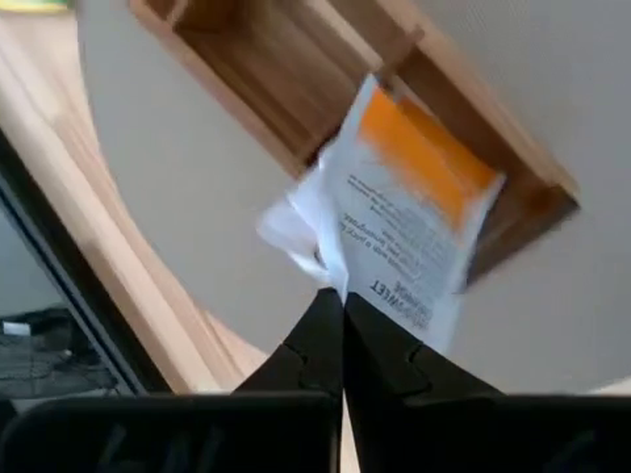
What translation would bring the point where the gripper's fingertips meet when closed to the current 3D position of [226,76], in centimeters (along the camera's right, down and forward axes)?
(-4.5, -8.9, 7.2)

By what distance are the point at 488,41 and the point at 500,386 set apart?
18.6 cm

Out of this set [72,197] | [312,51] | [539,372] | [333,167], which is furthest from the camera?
[72,197]

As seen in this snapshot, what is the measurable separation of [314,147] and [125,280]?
0.601 feet

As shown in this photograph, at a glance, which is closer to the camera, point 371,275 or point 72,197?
point 371,275

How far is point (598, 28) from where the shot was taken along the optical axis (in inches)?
7.08

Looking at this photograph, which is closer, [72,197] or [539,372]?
[539,372]

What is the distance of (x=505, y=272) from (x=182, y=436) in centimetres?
22.0

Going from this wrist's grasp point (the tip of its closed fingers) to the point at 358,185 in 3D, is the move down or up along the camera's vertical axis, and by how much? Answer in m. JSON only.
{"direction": "up", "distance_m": 0.034}

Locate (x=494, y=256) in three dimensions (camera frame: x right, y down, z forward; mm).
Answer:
(90, 10, 217)

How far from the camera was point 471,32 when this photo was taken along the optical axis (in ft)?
0.627

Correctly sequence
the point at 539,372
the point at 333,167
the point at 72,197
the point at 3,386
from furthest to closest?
the point at 3,386 → the point at 72,197 → the point at 539,372 → the point at 333,167

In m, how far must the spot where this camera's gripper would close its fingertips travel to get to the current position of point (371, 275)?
0.015

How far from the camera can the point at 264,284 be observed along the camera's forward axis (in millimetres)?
265

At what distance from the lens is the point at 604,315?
0.724 ft

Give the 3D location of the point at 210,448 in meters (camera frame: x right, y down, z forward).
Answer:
(-0.009, 0.018, 0.035)

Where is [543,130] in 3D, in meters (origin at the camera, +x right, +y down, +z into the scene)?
(0.104, -0.048, 0.198)

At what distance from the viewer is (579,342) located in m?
0.229

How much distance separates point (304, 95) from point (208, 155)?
0.069 m

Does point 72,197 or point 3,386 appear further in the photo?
point 3,386

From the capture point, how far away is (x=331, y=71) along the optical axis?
0.672ft

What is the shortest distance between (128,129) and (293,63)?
0.112 m

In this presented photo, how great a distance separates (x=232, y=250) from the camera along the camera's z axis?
0.860 ft

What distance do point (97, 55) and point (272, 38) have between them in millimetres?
109

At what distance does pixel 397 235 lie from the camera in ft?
0.417

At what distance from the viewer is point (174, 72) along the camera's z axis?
0.231 m

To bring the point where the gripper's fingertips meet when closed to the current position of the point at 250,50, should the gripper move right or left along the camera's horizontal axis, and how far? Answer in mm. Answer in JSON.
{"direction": "left", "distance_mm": 39}
